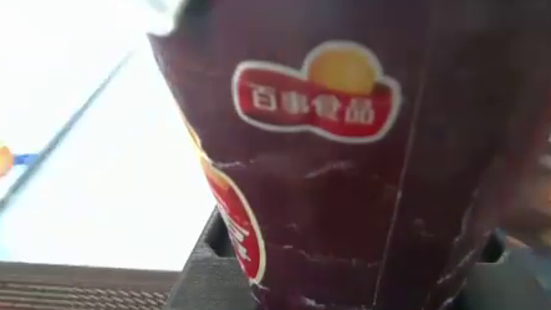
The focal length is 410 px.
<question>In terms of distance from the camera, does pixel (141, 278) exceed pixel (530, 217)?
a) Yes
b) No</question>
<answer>a</answer>
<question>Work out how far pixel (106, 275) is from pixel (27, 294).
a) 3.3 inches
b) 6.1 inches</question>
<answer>a</answer>
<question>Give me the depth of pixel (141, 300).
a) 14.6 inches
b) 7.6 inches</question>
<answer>a</answer>
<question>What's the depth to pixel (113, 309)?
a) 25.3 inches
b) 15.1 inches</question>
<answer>b</answer>
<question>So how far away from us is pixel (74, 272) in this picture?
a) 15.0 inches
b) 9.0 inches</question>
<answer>a</answer>
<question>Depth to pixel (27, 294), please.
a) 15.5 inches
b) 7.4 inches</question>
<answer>a</answer>
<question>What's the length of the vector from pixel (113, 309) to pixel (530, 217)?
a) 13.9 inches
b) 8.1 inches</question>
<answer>a</answer>
